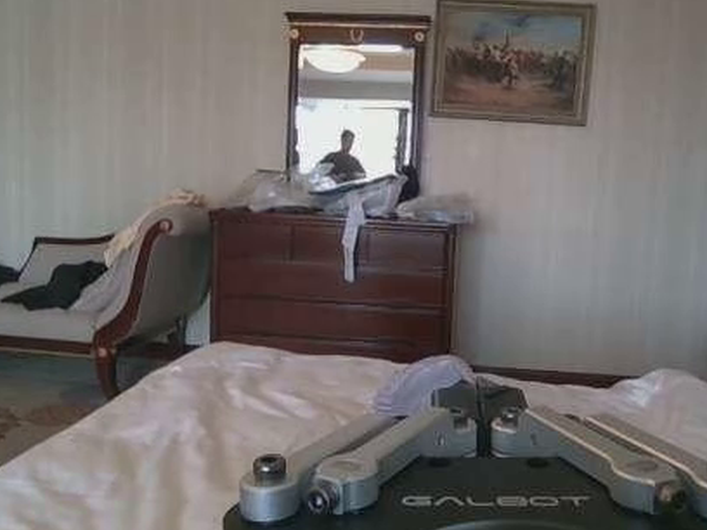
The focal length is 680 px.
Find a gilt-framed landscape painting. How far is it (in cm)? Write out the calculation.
Pixel: (513, 59)
Edge pixels: (435, 56), (589, 65)
Apparent size = √((589 − 435)² + (65 − 56)²) = 154 px
Physical size ≈ 79.5 cm
Distance from the camera = focal length × physical size / apparent size = 680 × 79.5 / 154 = 351.0 cm
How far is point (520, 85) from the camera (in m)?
3.52
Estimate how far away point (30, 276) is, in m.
3.68
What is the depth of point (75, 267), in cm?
345.4
